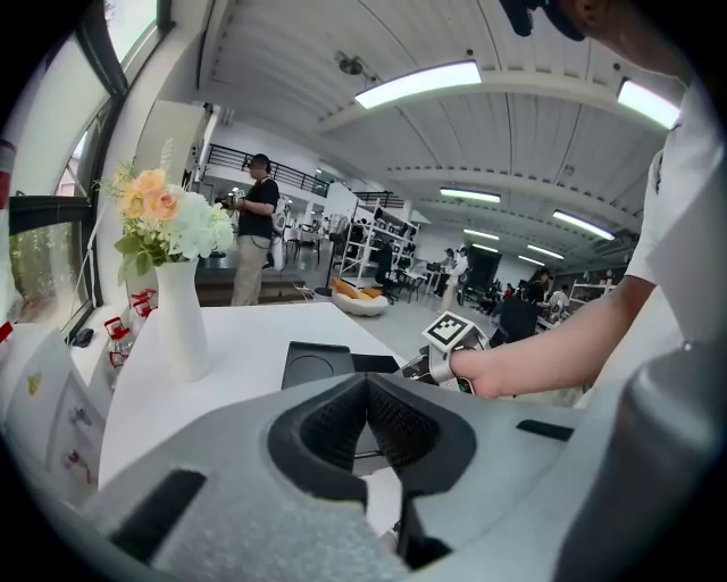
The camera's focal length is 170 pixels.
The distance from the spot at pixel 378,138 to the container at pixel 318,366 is 3.50 m.
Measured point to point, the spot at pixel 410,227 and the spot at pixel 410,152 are 2.01 m apart.
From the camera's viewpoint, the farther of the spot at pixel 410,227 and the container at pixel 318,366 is the spot at pixel 410,227.
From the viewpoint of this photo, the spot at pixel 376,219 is 3.31 m away.
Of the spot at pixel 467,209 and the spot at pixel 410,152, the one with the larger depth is the spot at pixel 467,209.
